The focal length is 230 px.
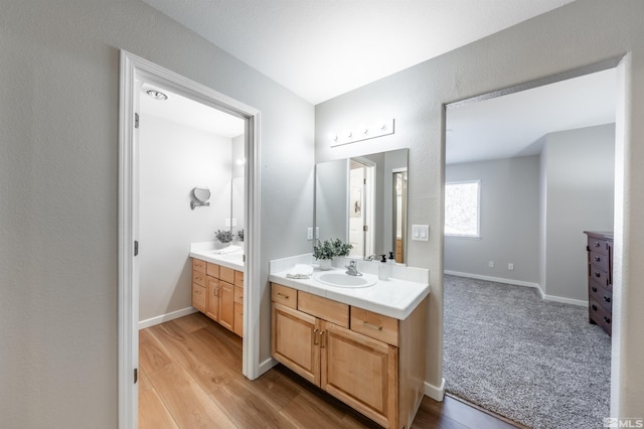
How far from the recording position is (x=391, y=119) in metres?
1.96

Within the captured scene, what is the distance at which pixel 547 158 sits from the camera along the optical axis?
11.9 feet

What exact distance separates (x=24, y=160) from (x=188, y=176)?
219cm

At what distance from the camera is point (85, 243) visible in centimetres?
115

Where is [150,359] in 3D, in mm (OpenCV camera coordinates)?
(-1581, 1331, 2145)

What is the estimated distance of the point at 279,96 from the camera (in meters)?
2.12

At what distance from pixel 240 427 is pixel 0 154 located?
1.86 meters

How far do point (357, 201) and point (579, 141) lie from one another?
3.71 metres

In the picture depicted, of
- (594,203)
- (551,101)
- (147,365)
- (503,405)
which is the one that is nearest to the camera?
(503,405)

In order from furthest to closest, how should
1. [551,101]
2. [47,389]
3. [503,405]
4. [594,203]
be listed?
[594,203] → [551,101] → [503,405] → [47,389]

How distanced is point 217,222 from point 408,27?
3.13 m

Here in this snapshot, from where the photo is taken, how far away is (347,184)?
2281 millimetres

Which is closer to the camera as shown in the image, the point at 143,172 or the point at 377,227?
the point at 377,227

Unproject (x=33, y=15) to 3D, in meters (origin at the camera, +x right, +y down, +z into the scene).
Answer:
(-1.27, -0.88, 1.03)

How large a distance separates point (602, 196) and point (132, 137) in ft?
17.7

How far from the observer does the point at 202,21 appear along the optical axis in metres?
1.46

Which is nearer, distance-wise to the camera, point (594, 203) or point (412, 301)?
point (412, 301)

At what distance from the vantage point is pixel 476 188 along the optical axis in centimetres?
507

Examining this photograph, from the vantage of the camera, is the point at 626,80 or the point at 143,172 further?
the point at 143,172

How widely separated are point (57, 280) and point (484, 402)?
270 cm

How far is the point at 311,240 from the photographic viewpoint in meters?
2.44

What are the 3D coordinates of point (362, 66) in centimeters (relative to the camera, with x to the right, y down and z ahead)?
(33, -118, 187)

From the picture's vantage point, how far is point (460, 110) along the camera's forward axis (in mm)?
2742
